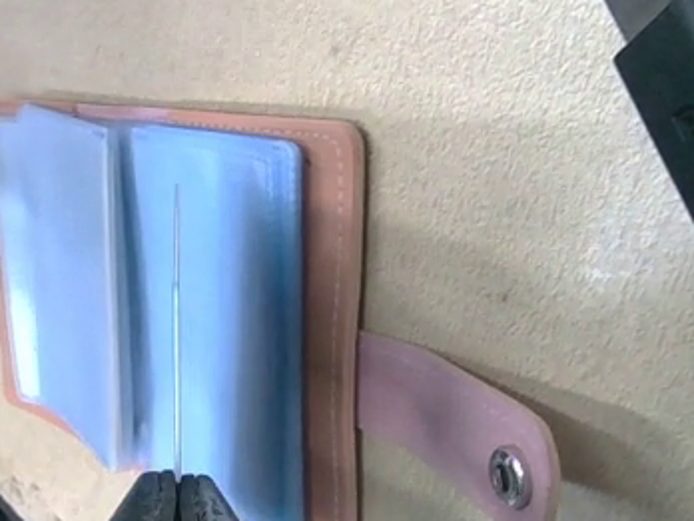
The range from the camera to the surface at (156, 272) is 215 millimeters.
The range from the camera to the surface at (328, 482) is 187 millimeters.
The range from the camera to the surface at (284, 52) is 179 millimeters.
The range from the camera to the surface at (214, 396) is 206 millimeters.
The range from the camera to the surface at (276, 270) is 182 millimeters.
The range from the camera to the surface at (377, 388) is 176 millimeters.
